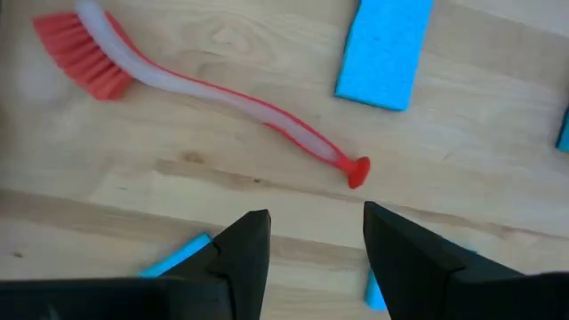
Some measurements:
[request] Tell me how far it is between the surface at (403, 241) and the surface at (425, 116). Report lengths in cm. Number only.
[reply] 22
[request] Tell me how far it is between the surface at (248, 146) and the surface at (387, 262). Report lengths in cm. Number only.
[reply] 18
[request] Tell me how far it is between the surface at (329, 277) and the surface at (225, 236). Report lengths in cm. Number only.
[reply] 22
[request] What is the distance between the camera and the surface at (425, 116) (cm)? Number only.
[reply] 26
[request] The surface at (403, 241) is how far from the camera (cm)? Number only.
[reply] 7
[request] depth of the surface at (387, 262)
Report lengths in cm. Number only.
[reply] 8
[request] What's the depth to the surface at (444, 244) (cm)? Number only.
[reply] 7
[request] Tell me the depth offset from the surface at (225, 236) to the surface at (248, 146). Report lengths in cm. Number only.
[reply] 17
